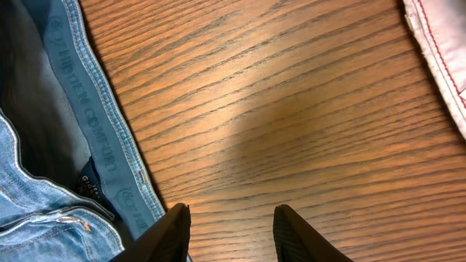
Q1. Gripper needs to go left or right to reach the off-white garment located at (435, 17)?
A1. right

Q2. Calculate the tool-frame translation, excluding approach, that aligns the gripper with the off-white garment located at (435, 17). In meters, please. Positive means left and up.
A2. (-0.118, +0.074)

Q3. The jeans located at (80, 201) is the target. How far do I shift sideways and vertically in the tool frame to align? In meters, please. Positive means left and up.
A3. (+0.117, -0.055)

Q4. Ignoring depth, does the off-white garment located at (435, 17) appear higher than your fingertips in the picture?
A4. yes

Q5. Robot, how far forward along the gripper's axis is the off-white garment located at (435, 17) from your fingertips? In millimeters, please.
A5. 80

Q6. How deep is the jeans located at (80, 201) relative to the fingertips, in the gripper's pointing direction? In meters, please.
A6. 0.070

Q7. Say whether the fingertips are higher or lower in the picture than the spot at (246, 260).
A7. higher

